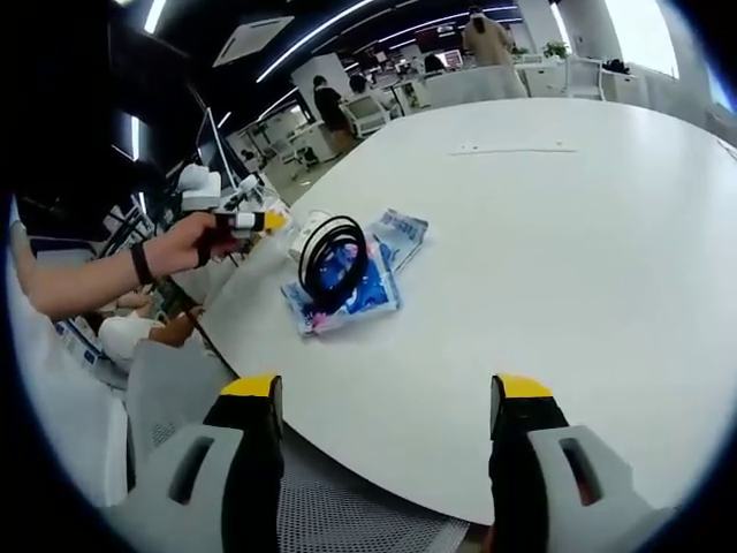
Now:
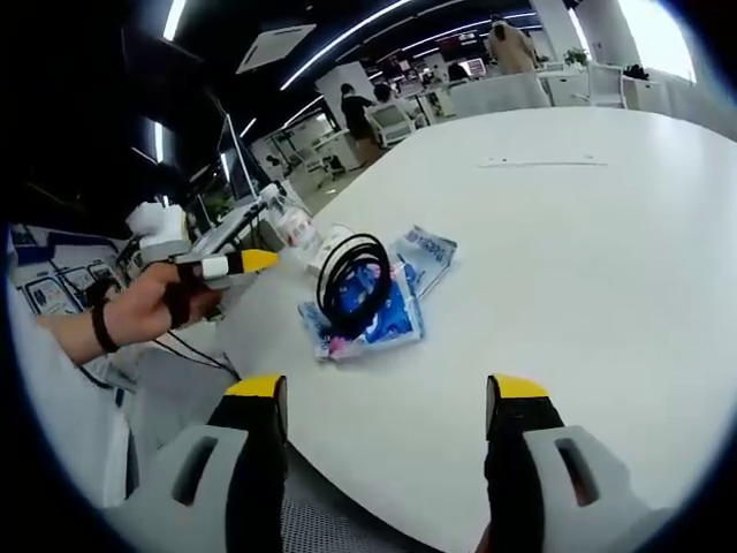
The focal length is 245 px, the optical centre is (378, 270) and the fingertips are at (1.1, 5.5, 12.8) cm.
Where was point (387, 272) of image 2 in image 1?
[364, 251]
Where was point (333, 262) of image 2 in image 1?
[313, 244]
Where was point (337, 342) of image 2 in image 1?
[320, 317]
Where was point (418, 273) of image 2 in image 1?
[393, 251]
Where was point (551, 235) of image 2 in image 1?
[519, 215]
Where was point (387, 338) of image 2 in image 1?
[366, 309]
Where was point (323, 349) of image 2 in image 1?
[306, 325]
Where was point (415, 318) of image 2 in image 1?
[391, 291]
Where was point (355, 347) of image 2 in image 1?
[336, 318]
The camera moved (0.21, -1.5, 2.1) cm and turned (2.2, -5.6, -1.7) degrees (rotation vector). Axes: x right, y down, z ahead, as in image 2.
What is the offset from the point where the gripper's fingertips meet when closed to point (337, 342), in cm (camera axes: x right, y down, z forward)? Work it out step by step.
Same point in image 1: (320, 317)
Lens distortion: small
With the camera's turn undone = (320, 317) rotated by (-2.2, 5.6, 1.7) degrees = (343, 324)
Parallax in y = 324 - 342 = -18 px
Pixels from centre = 324 - 270 = 54 px
Depth = (focal length * move down - pixels from centre * move ahead) / parallax = (245 * (-1.5) - 54 * 2.1) / (-18) = (-367.5 - 113.4) / (-18) = -480.9 / (-18) = 26.7 cm
Right of the camera: about -4.6 cm
Down from the camera: about 8.2 cm
Offset = (right, down, depth) - fingertips = (-4.6, 8.2, 26.7) - (1.1, 5.5, 12.8) = (-5.7, 2.7, 13.9) cm
Between the fingers? no
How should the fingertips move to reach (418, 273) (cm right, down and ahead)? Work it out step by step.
Same point in image 1: (393, 251)
Lens distortion: small
With the camera's turn undone = (393, 251) rotated by (-2.2, 5.6, 1.7) degrees = (418, 261)
Parallax in y = 261 - 273 = -12 px
Pixels from centre = 261 - 270 = -9 px
Depth = (focal length * move down - pixels from centre * move ahead) / parallax = (245 * (-1.5) - (-9) * 2.1) / (-12) = (-367.5 - (-18.9)) / (-12) = -348.6 / (-12) = 29.1 cm
Right of the camera = (x - centre x) * depth / focal length = (418 - 378) * 29.1 / 245 = 4.8 cm
Down from the camera = (y - centre y) * depth / focal length = (273 - 270) * 29.1 / 245 = 0.4 cm
Offset = (right, down, depth) - fingertips = (4.8, 0.4, 29.1) - (1.1, 5.5, 12.8) = (3.7, -5.1, 16.3) cm
Between the fingers? no
